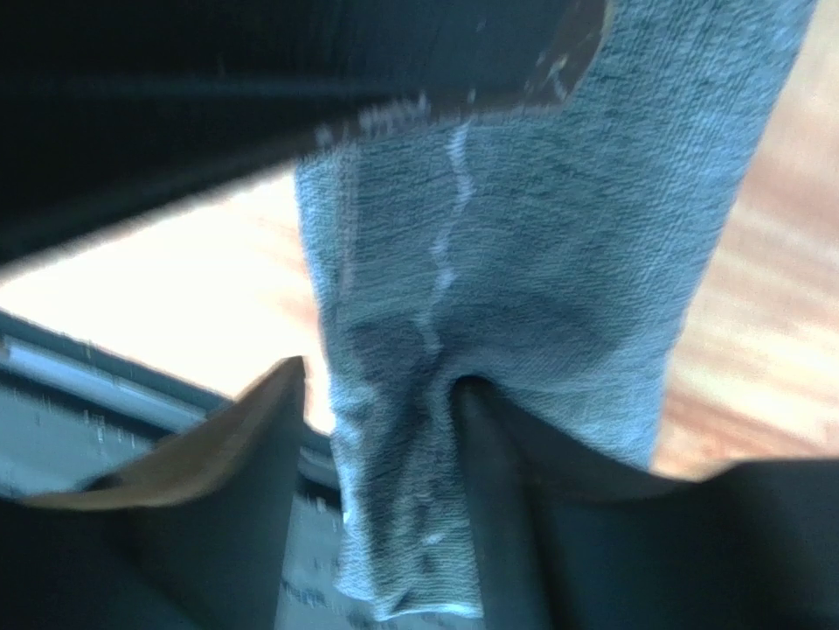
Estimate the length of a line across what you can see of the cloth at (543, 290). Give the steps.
Actual size ≈ 8.9 cm
Edge pixels: (299, 202), (675, 338)
Apparent size = sqrt((675 - 299)^2 + (338 - 202)^2) = 400 px
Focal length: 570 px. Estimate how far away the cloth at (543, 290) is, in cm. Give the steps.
Distance from the camera = focal length * actual size / apparent size = 570 * 8.9 / 400 = 12.7 cm
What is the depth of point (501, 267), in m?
0.12
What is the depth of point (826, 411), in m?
0.14
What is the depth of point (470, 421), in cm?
11.8
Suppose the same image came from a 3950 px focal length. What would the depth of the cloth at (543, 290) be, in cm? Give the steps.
Distance from the camera = focal length * actual size / apparent size = 3950 * 8.9 / 400 = 87.9 cm
